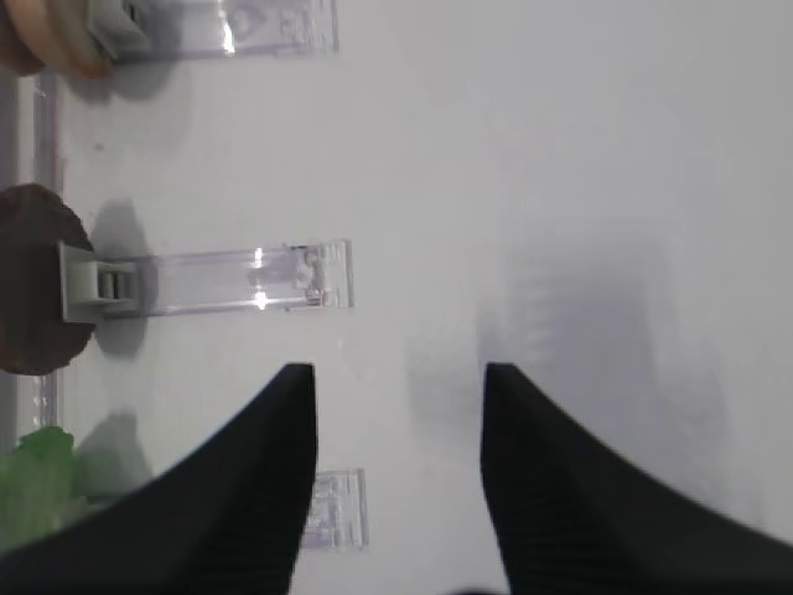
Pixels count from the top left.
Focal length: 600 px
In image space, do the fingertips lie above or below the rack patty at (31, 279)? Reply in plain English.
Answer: The fingertips appear below the rack patty at (31, 279) in the photo.
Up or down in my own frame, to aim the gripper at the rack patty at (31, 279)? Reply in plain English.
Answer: To aim directly at the rack patty at (31, 279), the end effector must shift, in its own frame, down.
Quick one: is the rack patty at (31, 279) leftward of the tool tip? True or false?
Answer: true
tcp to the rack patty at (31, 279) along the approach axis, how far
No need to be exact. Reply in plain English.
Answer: Only counting the approach direction, the rack patty at (31, 279) is forward of the fingertip plane by 15cm.
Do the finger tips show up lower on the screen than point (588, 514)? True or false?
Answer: False.
